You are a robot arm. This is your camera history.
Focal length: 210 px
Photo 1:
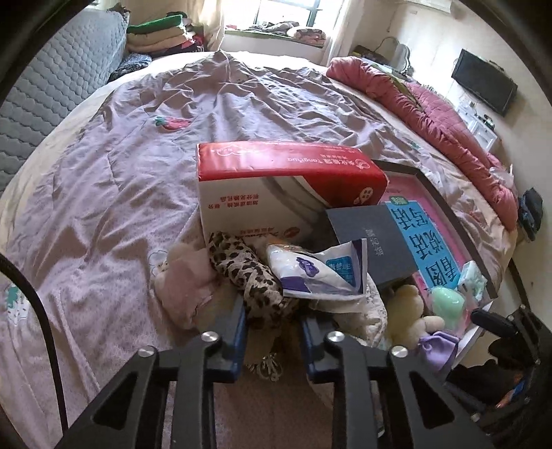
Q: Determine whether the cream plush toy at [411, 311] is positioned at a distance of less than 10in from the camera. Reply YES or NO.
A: YES
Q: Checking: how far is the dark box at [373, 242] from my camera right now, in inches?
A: 6.3in
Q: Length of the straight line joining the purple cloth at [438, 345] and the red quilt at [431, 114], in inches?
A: 41.8in
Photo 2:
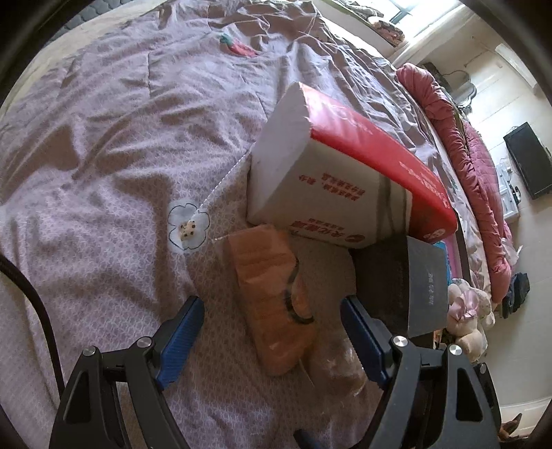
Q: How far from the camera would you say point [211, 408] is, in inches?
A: 3.6in
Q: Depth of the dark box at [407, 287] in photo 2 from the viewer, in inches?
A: 4.9in
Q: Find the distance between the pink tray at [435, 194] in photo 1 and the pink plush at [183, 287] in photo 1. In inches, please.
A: 16.8in
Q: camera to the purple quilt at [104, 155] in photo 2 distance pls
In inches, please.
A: 4.2in
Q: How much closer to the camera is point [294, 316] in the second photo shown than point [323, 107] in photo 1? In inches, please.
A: 14.5in
